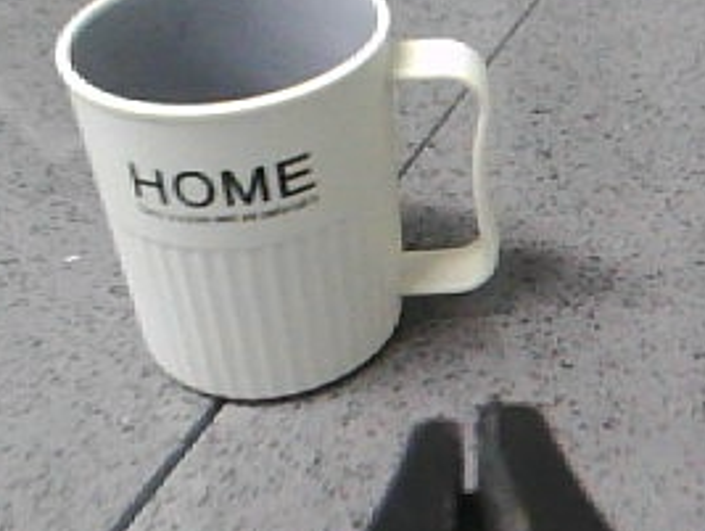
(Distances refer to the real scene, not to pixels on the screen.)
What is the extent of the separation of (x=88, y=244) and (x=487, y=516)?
1.125 feet

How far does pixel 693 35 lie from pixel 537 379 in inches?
7.95

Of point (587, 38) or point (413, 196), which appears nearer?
point (413, 196)

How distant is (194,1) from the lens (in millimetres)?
353

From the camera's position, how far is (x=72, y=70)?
12.38 inches

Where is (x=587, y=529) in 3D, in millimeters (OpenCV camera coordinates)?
(16, 18, 91)

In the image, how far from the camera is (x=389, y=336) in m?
0.37

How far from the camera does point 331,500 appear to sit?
0.33 meters

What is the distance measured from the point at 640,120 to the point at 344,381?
15.9 cm

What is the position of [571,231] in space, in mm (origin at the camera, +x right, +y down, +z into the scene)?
(69, -11, 404)

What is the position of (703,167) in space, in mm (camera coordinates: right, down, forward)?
(117, -32, 423)

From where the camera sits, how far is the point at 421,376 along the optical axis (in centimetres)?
36.0

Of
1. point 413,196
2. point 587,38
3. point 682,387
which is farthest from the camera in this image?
point 587,38

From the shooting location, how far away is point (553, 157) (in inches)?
17.17

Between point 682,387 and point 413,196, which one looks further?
point 413,196

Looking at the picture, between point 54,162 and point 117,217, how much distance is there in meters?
0.14

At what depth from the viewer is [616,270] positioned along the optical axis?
0.39 meters

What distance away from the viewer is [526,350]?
363mm

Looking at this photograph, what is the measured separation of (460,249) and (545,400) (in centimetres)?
5.5

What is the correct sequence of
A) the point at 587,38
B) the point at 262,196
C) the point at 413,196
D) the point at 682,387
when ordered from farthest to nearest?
the point at 587,38
the point at 413,196
the point at 682,387
the point at 262,196

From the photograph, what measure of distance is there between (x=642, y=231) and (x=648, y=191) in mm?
21

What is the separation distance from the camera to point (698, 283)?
1.237 feet
